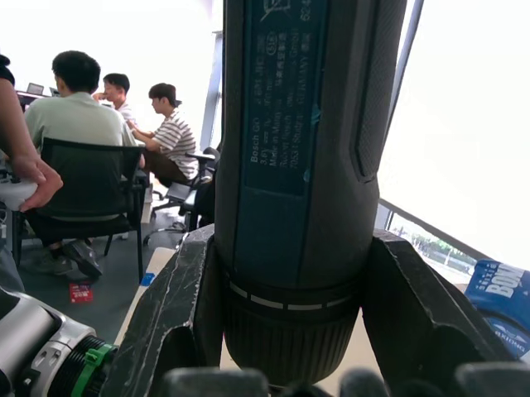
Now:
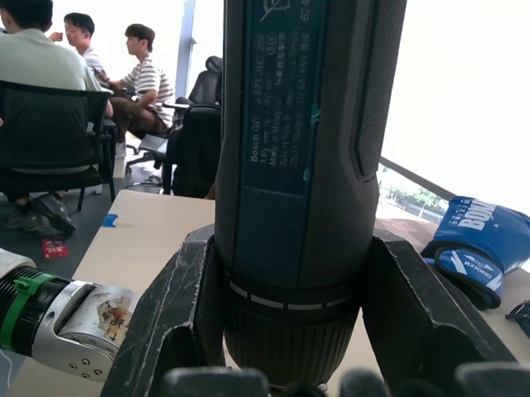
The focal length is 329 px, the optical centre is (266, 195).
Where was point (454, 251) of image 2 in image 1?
hidden
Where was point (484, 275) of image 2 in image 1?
[516, 347]
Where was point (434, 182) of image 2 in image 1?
[458, 239]
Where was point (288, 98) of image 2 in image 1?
on the gripper
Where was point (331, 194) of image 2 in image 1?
on the gripper
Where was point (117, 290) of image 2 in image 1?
hidden
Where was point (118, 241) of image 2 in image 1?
hidden
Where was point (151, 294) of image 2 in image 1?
on the gripper
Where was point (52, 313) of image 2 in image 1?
hidden
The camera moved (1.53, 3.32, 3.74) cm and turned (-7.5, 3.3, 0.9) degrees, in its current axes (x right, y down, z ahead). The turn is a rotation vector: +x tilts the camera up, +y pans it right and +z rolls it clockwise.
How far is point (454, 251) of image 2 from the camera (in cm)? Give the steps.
Match in image 1: hidden, so can't triangulate
Depth ≈ 52.9 cm
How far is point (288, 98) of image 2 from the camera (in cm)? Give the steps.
Match in image 1: it moves with the camera, so can't triangulate
Depth ≈ 5.9 cm
